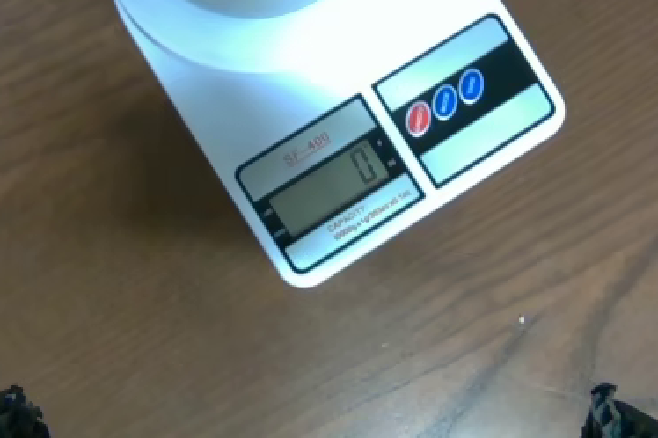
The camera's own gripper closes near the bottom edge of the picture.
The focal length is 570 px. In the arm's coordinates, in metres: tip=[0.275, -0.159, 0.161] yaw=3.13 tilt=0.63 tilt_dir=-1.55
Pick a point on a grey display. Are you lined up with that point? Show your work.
Grey display: pixel (352, 171)
Spot straight below the gripper: (321, 370)
Error right in the picture ≈ 0.013 m
Error up in the picture ≈ 0.088 m
Picture right, in the arm's axes = (cos(yaw), sin(yaw)) = (cos(3.13), sin(3.13)) = (-1.000, 0.012)
Picture up, in the arm's axes = (-sin(yaw), cos(yaw)) = (-0.012, -1.000)
Move = error right * picture right + error up * picture up = 0.013 * (-1.000, 0.012) + 0.088 * (-0.012, -1.000) = (-0.014, -0.088) m
Goal = tip + move = (0.275, -0.159) + (-0.014, -0.088) = (0.261, -0.247) m
Distance to move = sqrt((-0.014)^2 + (-0.088)^2) = 0.089 m
Lined up (within 0.02 m)? 0.089 >= 0.02, so no
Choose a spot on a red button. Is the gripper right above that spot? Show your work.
Red button: pixel (419, 118)
Spot straight below the gripper: (321, 370)
Error right in the picture ≈ 0.044 m
Error up in the picture ≈ 0.113 m
Picture right, in the arm's axes = (cos(yaw), sin(yaw)) = (cos(3.13), sin(3.13)) = (-1.000, 0.012)
Picture up, in the arm's axes = (-sin(yaw), cos(yaw)) = (-0.012, -1.000)
Move = error right * picture right + error up * picture up = 0.044 * (-1.000, 0.012) + 0.113 * (-0.012, -1.000) = (-0.045, -0.112) m
Goal = tip + move = (0.275, -0.159) + (-0.045, -0.112) = (0.230, -0.271) m
Distance to move = sqrt((-0.045)^2 + (-0.112)^2) = 0.121 m
Lined up (within 0.02 m)? 0.121 >= 0.02, so no
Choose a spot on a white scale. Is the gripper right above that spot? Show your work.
White scale: pixel (359, 101)
Spot straight below the gripper: (321, 370)
Error right in the picture ≈ 0.017 m
Error up in the picture ≈ 0.119 m
Picture right, in the arm's axes = (cos(yaw), sin(yaw)) = (cos(3.13), sin(3.13)) = (-1.000, 0.012)
Picture up, in the arm's axes = (-sin(yaw), cos(yaw)) = (-0.012, -1.000)
Move = error right * picture right + error up * picture up = 0.017 * (-1.000, 0.012) + 0.119 * (-0.012, -1.000) = (-0.018, -0.119) m
Goal = tip + move = (0.275, -0.159) + (-0.018, -0.119) = (0.257, -0.278) m
Distance to move = sqrt((-0.018)^2 + (-0.119)^2) = 0.120 m
Lined up (within 0.02 m)? 0.120 >= 0.02, so no
